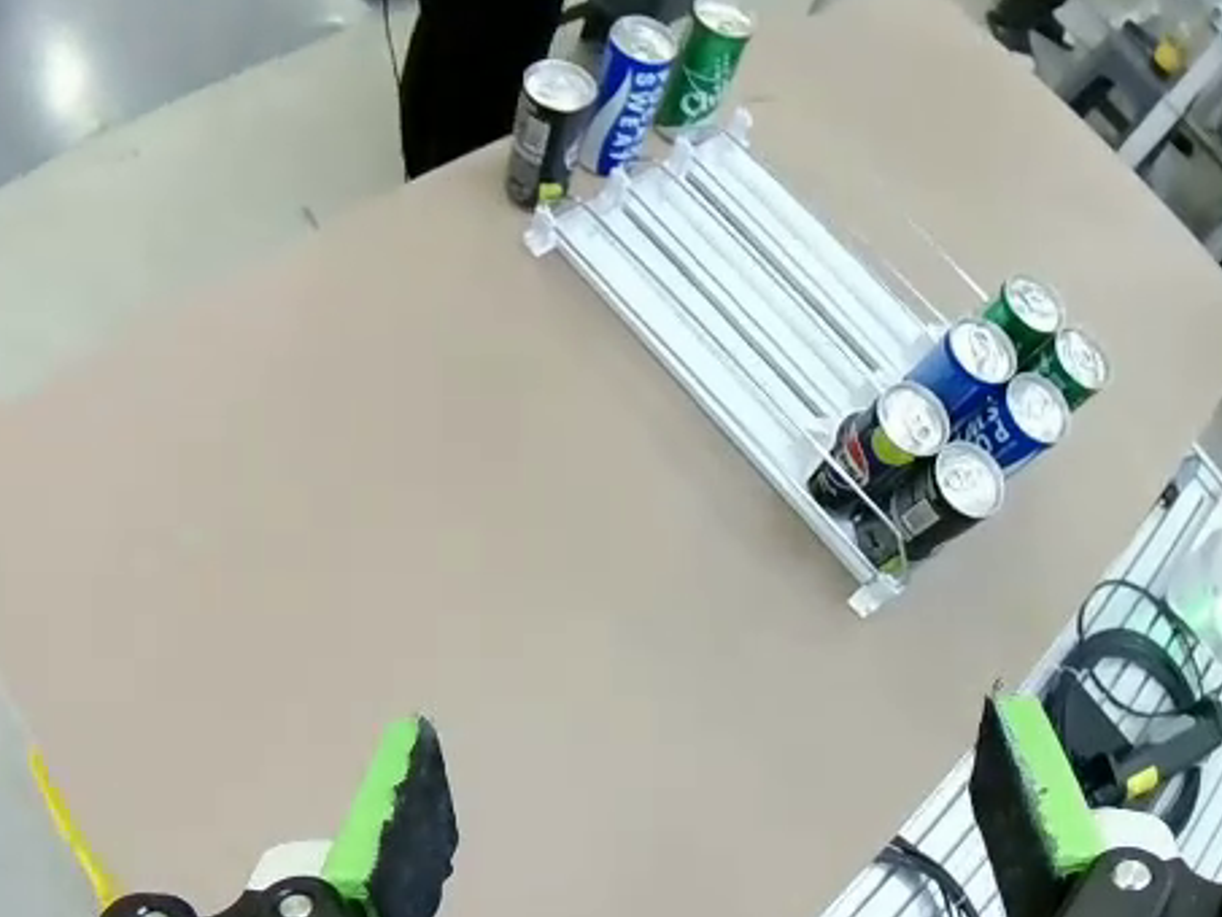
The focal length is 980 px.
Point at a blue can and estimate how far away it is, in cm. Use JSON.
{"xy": [1021, 422], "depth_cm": 60.6}
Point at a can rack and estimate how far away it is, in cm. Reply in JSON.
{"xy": [780, 322], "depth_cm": 76.0}
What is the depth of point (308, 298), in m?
0.660
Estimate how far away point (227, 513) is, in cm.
58.1
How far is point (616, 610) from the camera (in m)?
0.627
